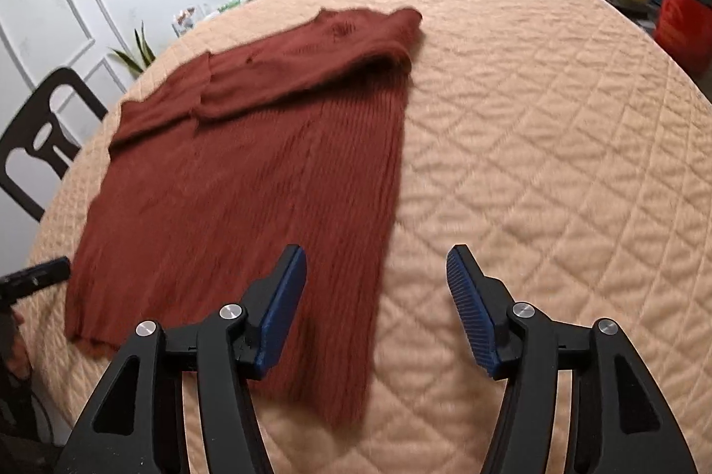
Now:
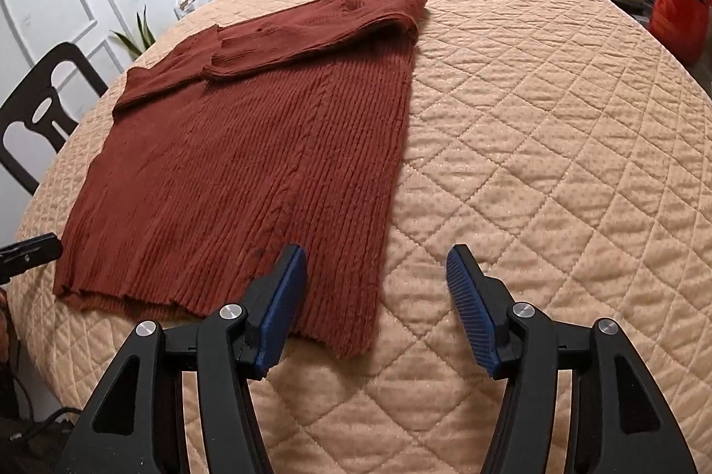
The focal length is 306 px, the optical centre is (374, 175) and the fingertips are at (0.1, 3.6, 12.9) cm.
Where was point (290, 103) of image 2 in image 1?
[279, 150]
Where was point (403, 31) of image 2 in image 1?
[395, 63]
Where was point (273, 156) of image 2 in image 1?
[263, 213]
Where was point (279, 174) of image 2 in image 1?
[270, 234]
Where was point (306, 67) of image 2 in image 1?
[295, 106]
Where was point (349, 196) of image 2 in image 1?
[337, 269]
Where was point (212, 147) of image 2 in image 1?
[204, 198]
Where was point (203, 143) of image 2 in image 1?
[197, 192]
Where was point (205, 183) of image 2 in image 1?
[200, 239]
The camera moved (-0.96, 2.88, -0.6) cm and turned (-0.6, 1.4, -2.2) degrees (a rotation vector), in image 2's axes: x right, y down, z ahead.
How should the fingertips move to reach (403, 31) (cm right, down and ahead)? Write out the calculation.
Match in image 1: (395, 63)
Lens distortion: too large to triangulate
Estimated depth ≈ 21.6 cm
Right of the camera ≈ 2.3 cm
Down from the camera ≈ -11.1 cm
From the fingertips = (right, down, depth) - fingertips = (2.3, -11.1, 21.6) - (0.1, 3.6, 12.9) = (2.2, -14.7, 8.7) cm
Between the fingers? no
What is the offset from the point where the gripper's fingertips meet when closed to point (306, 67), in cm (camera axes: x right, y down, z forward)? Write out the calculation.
Match in image 1: (295, 106)
Lens distortion: too large to triangulate
Estimated depth ≈ 22.6 cm
Right of the camera ≈ -5.3 cm
Down from the camera ≈ -8.5 cm
From the fingertips = (right, down, depth) - fingertips = (-5.3, -8.5, 22.6) - (0.1, 3.6, 12.9) = (-5.4, -12.1, 9.7) cm
Between the fingers? no
